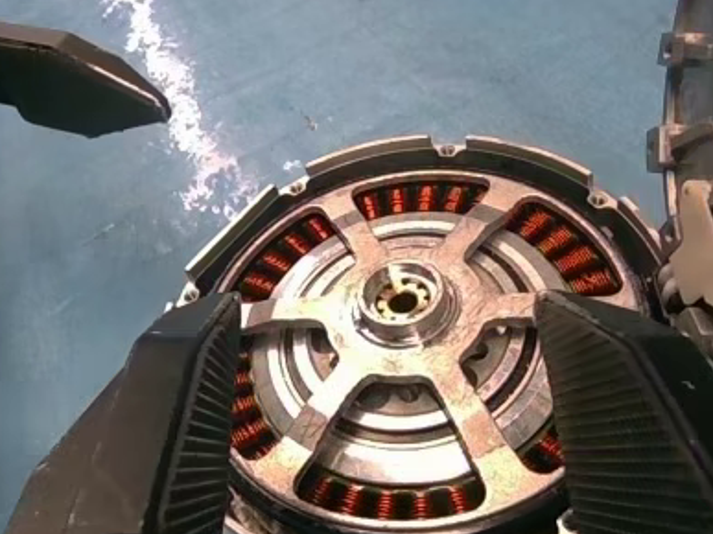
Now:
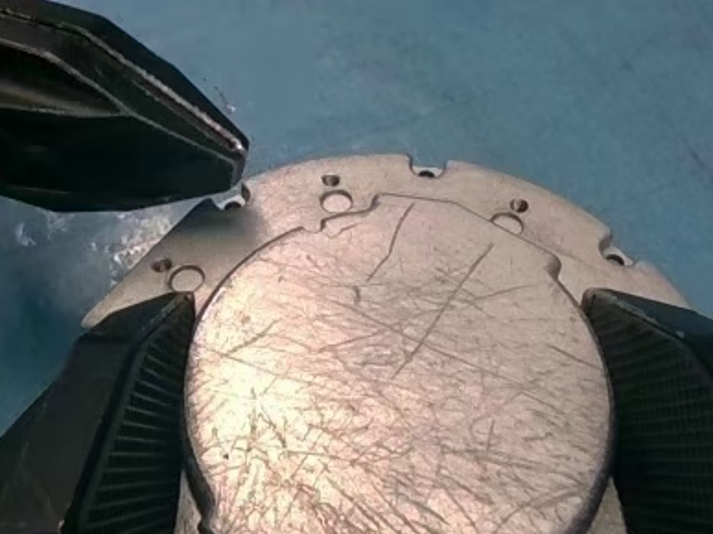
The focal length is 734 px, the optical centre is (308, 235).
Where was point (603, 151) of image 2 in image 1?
[639, 95]
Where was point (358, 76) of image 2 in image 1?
[417, 79]
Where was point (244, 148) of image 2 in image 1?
moved
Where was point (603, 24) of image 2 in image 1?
out of view
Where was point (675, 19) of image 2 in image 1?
out of view
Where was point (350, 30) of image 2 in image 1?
[409, 44]
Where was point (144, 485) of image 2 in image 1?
on the gripper
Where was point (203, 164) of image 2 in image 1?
moved
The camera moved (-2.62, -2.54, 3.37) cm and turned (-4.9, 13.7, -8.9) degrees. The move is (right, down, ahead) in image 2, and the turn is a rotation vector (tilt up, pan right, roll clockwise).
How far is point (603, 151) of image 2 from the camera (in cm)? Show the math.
Same point in image 1: (639, 95)
Lens distortion: small
With the camera's turn undone = (639, 95) rotated by (4.9, -13.7, 8.9) degrees = (470, 79)
Parallax in x = 470 - 603 = -133 px
Pixels from centre = 470 - 308 = 162 px
Depth = (focal length * move right - pixels from centre * move ahead) / parallax = (734 * (-2.62) - 162 * 3.37) / (-133) = (-1923.08 - 545.94) / (-133) = -2469.02 / (-133) = 18.6 cm
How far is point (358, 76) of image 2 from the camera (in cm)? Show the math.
Same point in image 1: (417, 79)
Lens distortion: small
With the camera's turn undone = (417, 79) rotated by (4.9, -13.7, 8.9) degrees = (270, 19)
Parallax in x = 270 - 358 = -88 px
Pixels from centre = 270 - 308 = -38 px
Depth = (focal length * move right - pixels from centre * move ahead) / parallax = (734 * (-2.62) - (-38) * 3.37) / (-88) = (-1923.08 - (-128.06)) / (-88) = -1795.02 / (-88) = 20.4 cm
